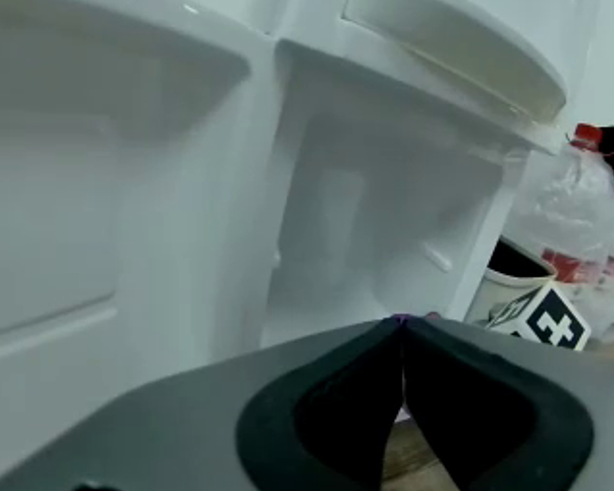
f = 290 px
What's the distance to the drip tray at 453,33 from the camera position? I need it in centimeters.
About 11.9 cm.
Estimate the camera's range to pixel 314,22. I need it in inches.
About 5.0 in.
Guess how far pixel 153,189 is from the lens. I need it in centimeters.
About 16.3 cm.
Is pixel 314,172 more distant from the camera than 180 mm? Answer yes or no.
Yes.
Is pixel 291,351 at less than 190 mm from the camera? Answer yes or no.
Yes.
